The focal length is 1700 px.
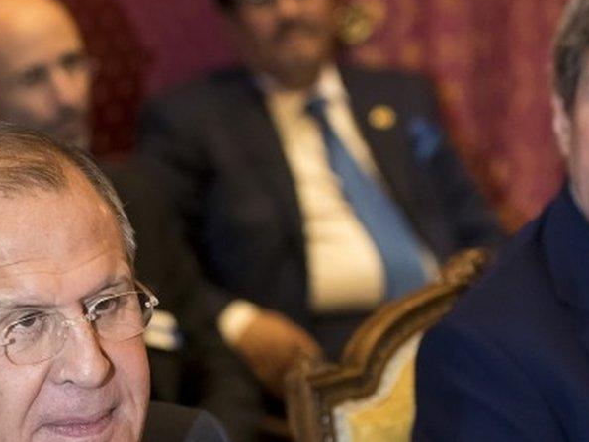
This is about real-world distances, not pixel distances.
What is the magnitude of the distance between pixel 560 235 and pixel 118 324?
0.93 meters

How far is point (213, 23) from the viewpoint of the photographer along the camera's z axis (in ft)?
16.6

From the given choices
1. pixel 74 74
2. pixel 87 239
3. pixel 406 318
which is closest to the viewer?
pixel 87 239

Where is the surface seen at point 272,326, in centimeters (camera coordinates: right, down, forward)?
(-5, 26, 414)

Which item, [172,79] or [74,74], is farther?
[172,79]

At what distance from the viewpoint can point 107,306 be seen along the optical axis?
2069 millimetres

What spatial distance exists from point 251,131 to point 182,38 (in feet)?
1.94

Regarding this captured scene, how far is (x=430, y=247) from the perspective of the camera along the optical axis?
4.53m

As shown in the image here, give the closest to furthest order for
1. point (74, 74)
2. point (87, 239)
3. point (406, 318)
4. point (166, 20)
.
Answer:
point (87, 239)
point (406, 318)
point (74, 74)
point (166, 20)

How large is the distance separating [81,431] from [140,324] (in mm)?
163

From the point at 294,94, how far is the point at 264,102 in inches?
4.5

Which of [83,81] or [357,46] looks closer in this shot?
[83,81]

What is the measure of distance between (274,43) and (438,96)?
543 mm

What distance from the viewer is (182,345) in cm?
380

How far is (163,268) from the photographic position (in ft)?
12.4

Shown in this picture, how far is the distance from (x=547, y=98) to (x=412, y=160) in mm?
944

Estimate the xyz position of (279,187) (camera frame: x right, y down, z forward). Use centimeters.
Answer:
(-4, -9, 444)

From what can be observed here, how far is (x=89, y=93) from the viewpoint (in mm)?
4425

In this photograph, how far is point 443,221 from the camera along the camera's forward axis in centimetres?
467

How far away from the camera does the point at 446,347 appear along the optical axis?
99.5 inches

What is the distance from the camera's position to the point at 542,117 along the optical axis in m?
5.45

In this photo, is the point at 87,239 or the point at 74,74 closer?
the point at 87,239

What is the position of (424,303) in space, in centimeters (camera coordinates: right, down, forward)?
(21, 13, 279)
